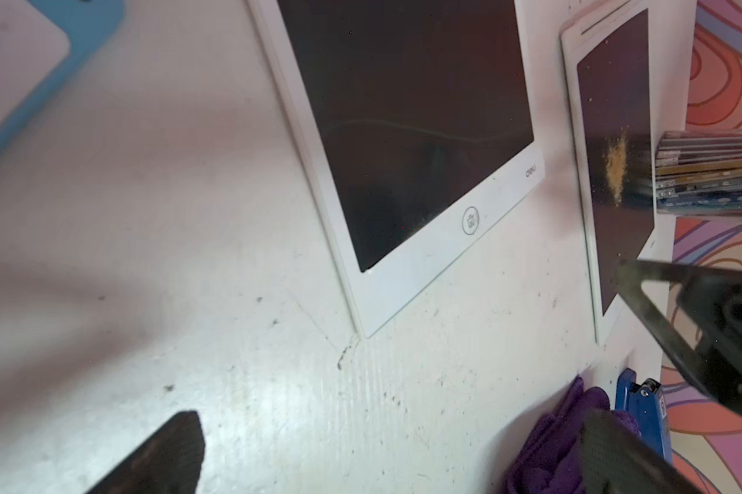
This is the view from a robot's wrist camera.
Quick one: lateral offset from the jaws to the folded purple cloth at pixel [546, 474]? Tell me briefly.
Just about 10.5 cm to the right.
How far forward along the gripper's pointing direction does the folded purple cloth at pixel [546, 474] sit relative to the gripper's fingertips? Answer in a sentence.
The folded purple cloth at pixel [546, 474] is 9.4 cm ahead.
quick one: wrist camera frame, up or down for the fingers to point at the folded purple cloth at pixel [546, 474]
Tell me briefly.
Down.
